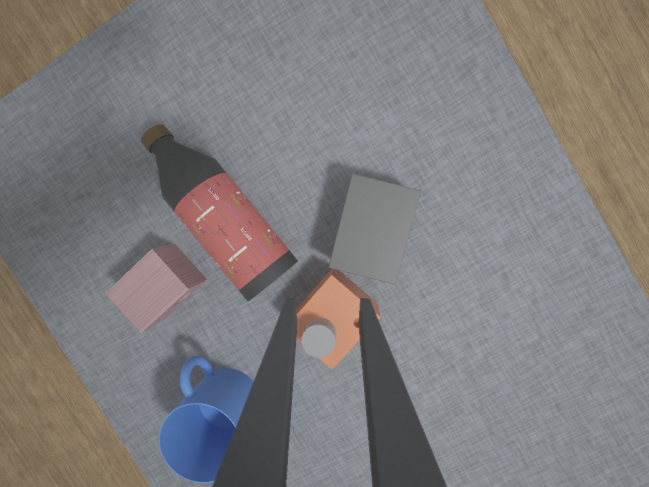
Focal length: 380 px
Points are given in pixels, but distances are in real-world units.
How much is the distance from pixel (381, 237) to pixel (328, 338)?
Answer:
~4.3 inches.
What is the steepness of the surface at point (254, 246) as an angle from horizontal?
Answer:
~29°.
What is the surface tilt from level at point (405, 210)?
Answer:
~0°.
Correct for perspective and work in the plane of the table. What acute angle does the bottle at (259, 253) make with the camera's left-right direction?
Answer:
~51°.
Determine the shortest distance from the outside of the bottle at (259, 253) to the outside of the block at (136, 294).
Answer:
~1.5 inches.
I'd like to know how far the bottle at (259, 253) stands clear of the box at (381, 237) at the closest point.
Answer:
~1.3 inches.
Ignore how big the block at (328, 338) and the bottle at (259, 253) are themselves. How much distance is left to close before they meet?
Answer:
~1.4 inches.
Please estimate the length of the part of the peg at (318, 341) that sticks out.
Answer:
~0.9 inches.
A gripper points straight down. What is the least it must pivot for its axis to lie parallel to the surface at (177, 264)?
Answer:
~0°.
